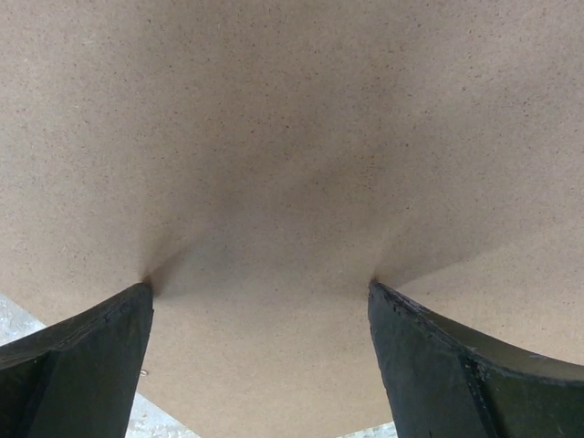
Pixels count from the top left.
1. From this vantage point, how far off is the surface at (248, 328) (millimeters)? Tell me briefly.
The surface at (248, 328) is at a depth of 164 millimeters.
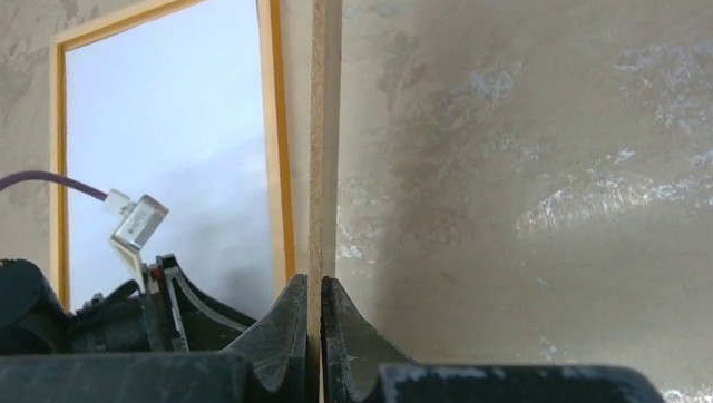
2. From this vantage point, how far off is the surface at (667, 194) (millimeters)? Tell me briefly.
The surface at (667, 194) is at a depth of 368 millimeters.
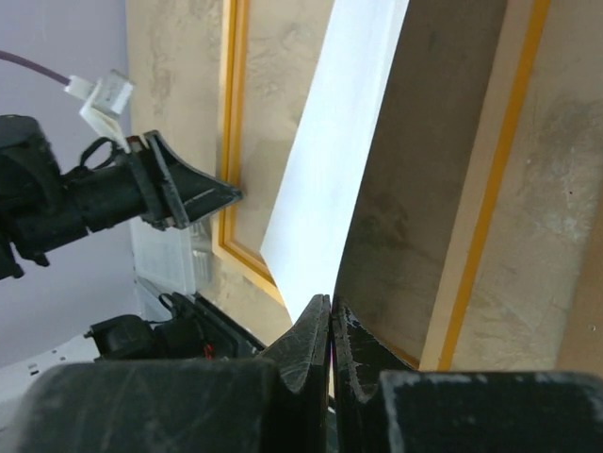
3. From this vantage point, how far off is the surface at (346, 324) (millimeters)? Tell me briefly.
The surface at (346, 324) is at a depth of 107 millimeters.
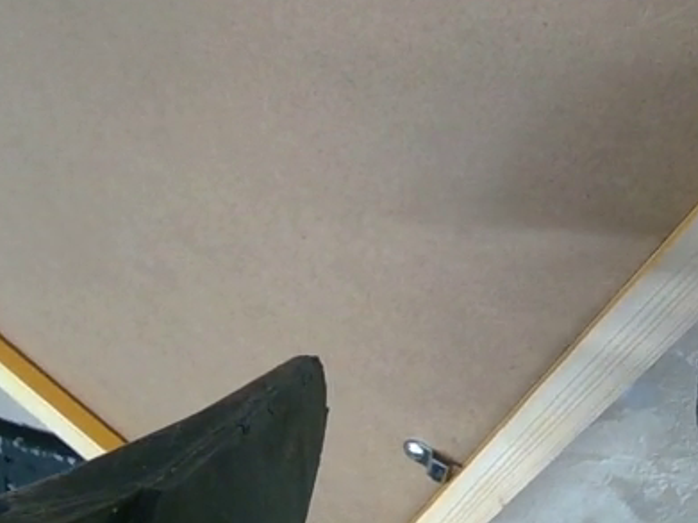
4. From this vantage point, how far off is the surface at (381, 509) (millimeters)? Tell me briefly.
The surface at (381, 509) is at a depth of 249 millimeters.
